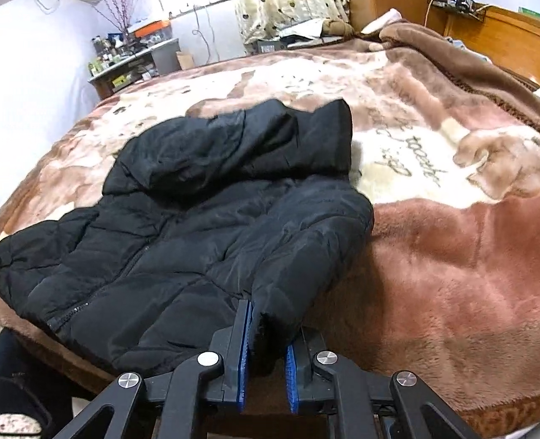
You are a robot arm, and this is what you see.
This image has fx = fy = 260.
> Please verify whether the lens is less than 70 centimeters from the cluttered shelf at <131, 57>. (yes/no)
no
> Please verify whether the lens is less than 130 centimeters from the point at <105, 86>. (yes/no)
no
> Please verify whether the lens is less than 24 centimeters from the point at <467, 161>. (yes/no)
no
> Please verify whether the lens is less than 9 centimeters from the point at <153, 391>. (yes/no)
yes
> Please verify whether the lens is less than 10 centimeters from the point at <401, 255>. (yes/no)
no
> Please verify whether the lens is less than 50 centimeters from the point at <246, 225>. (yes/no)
yes
